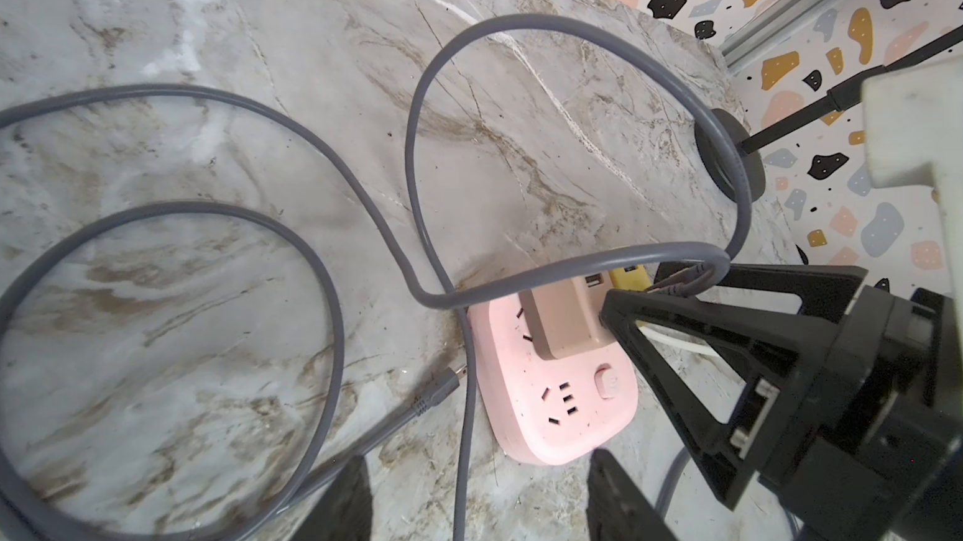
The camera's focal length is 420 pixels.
Left or right of the gripper: the pink power strip?
right
How much more forward travel do the fingers need to be level with the pink power strip? In millimetres, please. No need to be exact. Write numbers in words.
one hundred one millimetres
